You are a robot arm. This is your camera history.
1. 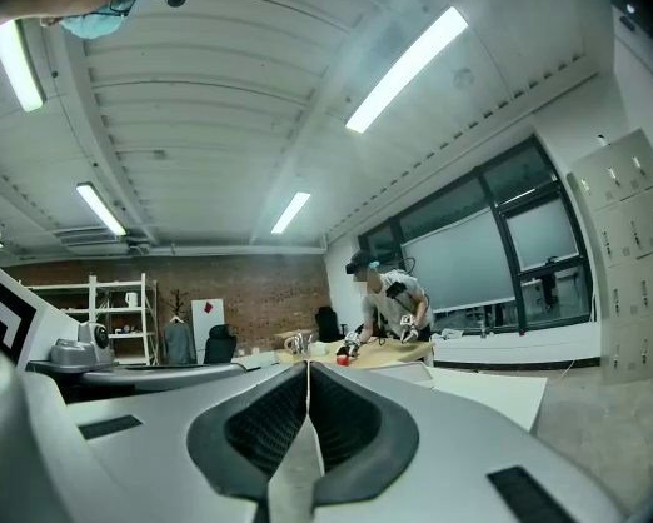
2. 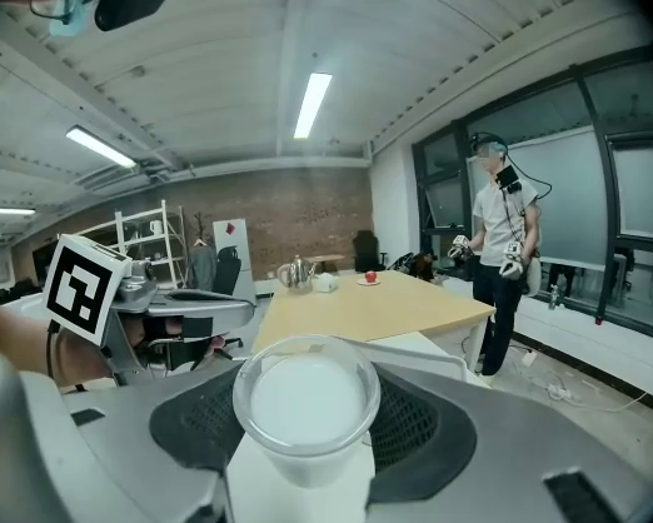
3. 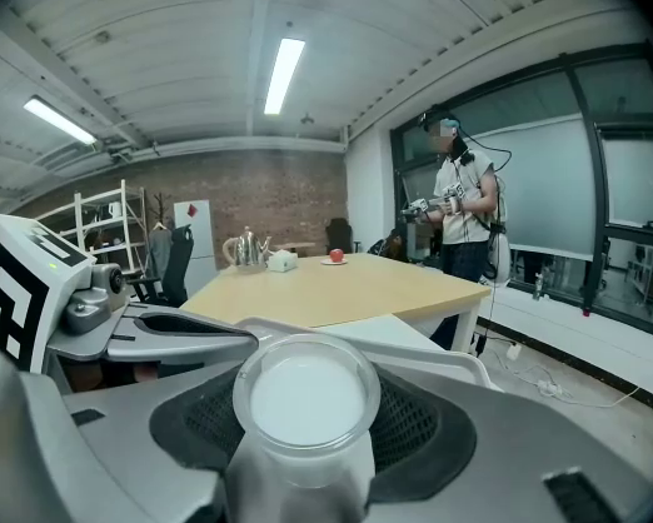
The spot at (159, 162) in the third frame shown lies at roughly 2.34 meters from the camera.
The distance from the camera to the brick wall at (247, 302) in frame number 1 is 3.61 meters.
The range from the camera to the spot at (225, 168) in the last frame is 2.83 meters.
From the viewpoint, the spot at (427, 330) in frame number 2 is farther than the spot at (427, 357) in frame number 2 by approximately 0.19 meters.
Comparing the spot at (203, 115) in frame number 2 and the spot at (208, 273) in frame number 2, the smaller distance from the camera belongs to the spot at (203, 115) in frame number 2.
